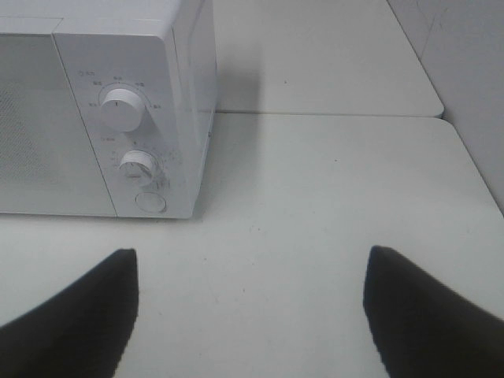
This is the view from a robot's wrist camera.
Q: so where's the round button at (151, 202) relative to the camera? x, y, z please, in mm, axes x right, y down, z forward.
A: (-119, 34, 466)
Q: If the camera's axes are x right, y down, z forward, what are the coordinates of the dial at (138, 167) relative to the camera, in mm?
A: (-115, -7, 403)
